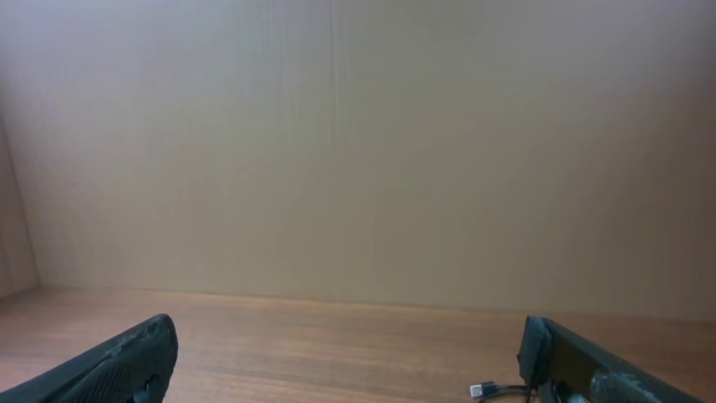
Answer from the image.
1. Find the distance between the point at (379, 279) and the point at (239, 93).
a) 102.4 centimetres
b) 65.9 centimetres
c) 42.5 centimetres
c
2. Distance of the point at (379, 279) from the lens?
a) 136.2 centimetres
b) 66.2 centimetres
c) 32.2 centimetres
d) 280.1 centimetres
b
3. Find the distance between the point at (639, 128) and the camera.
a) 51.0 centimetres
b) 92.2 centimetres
a
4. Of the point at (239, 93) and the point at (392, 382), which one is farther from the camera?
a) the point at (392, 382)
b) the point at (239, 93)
b
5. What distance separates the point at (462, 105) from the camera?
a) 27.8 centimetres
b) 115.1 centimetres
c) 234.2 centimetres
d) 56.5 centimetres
d
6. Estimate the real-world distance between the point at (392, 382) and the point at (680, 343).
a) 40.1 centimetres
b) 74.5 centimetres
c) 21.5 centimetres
a
